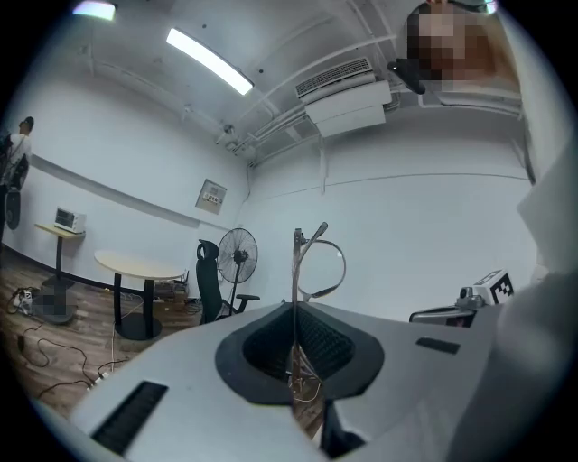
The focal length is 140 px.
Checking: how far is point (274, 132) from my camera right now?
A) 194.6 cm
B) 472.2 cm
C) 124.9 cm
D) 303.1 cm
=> A)
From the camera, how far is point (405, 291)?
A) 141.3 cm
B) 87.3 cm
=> B)
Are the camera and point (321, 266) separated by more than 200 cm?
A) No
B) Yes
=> A)
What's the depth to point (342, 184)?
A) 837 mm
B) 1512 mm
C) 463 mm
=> B)
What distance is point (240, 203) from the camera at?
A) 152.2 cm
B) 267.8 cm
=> B)
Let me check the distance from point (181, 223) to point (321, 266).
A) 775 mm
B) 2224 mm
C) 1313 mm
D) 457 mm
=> B)
